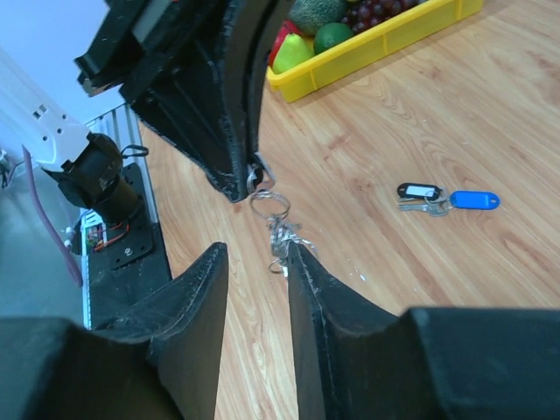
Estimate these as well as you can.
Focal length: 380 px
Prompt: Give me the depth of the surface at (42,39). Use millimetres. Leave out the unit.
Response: 636

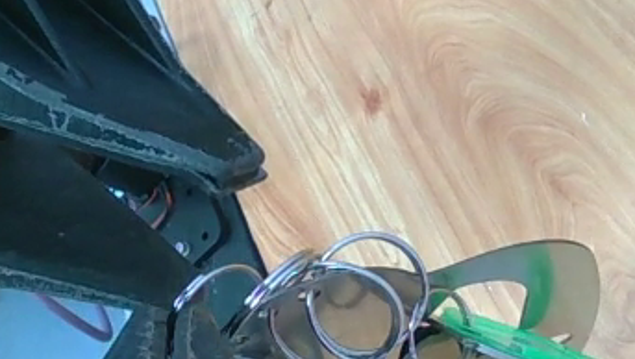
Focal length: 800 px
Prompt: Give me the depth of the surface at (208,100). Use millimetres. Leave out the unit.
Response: 161

